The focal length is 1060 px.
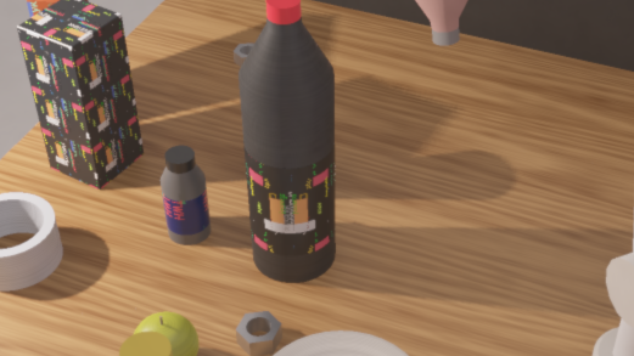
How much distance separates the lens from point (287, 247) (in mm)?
1071

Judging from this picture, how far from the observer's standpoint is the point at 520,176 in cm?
122.8

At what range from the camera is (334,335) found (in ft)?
3.36

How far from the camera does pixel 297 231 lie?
1.06 m

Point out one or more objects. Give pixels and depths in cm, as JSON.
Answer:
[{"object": "box", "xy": [83, 89], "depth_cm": 113.5}, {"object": "nut", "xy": [259, 325], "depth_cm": 104.9}, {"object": "bottle", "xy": [289, 146], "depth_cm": 98.6}]

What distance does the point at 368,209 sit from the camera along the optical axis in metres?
1.19

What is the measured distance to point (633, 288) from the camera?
88.7cm
